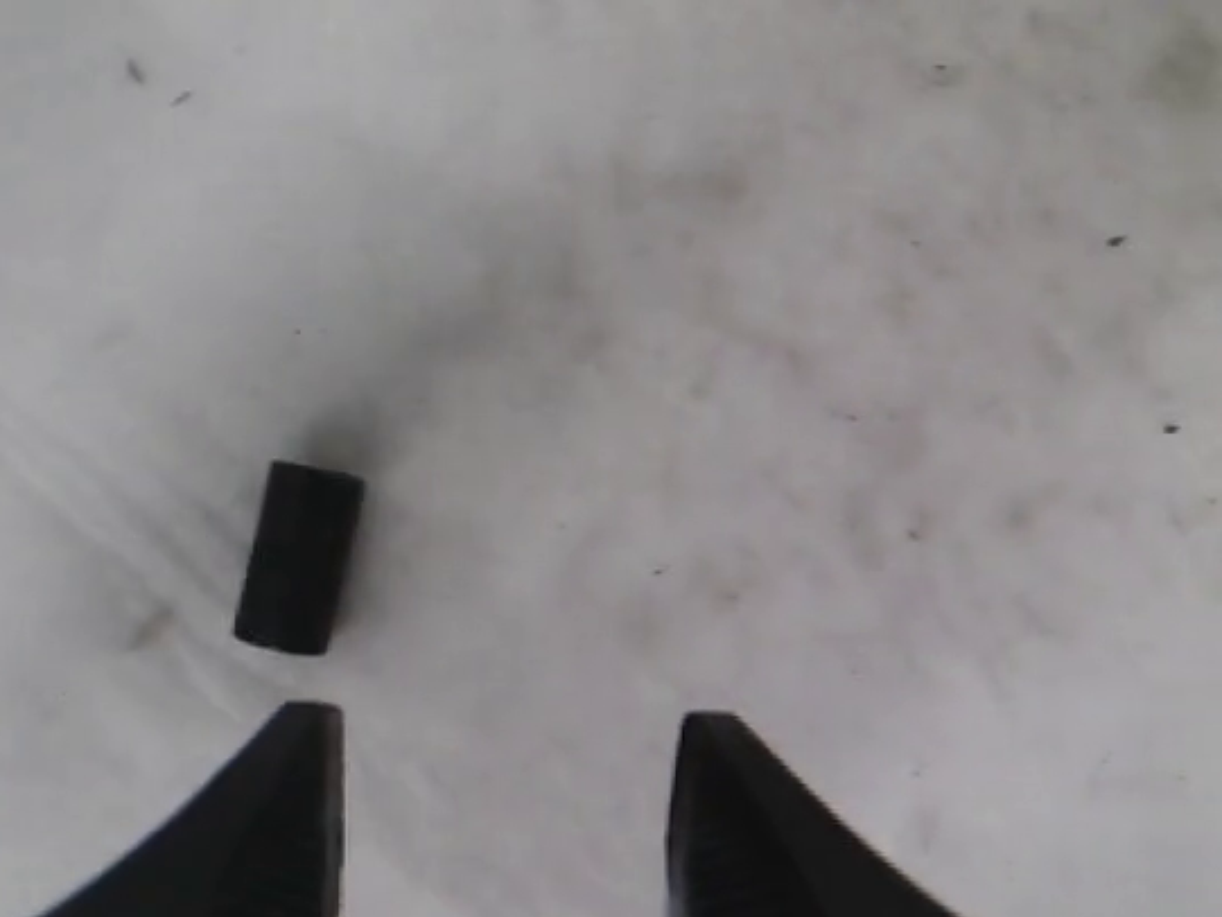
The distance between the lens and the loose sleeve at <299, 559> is 19.6 centimetres.
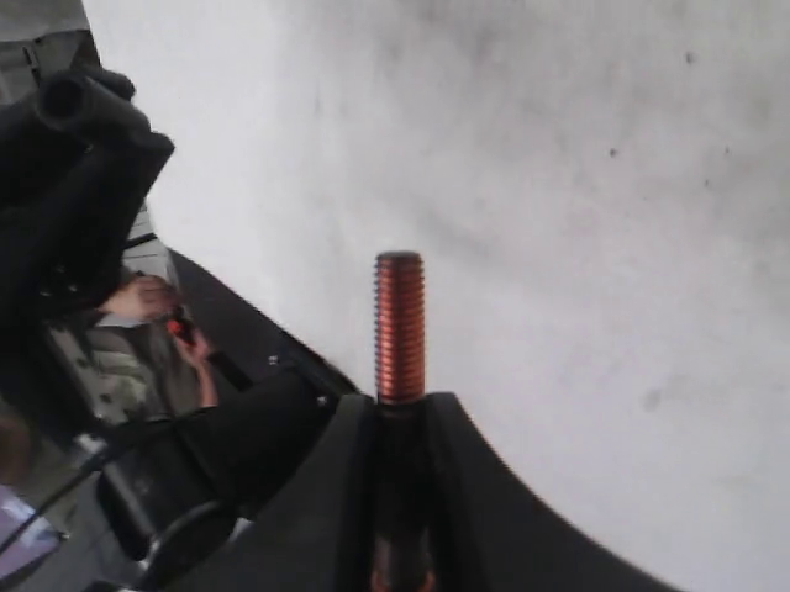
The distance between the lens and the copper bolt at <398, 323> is 10.6 centimetres.
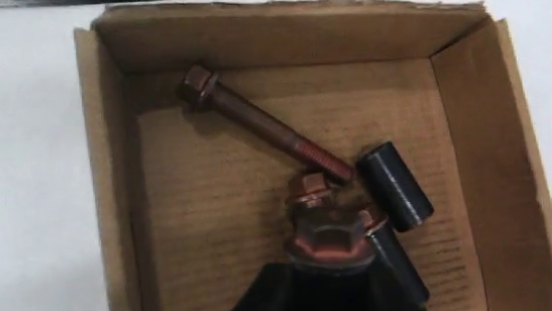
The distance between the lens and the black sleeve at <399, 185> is 18.8 centimetres.
